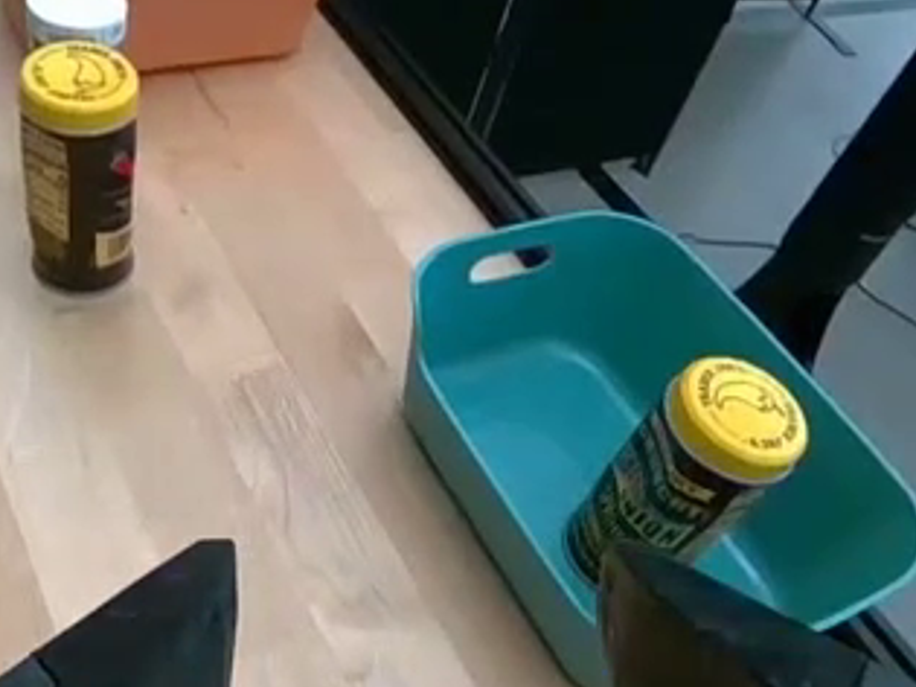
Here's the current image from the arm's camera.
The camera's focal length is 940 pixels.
Q1. For a two-finger grasp, how wide is the yellow-lidded jar at pixel [79, 82]? A rough figure will do. Say it as you would aloud.
A1. five centimetres

Q2. Guess the length of the yellow-lidded jar at pixel [79, 82]. A rough figure will do. Say it as you would aloud.
A2. eleven centimetres

Q3. Could you check which is nearer to the camera, the teal bin or the yellow-lidded jar at pixel [79, 82]?
A3. the yellow-lidded jar

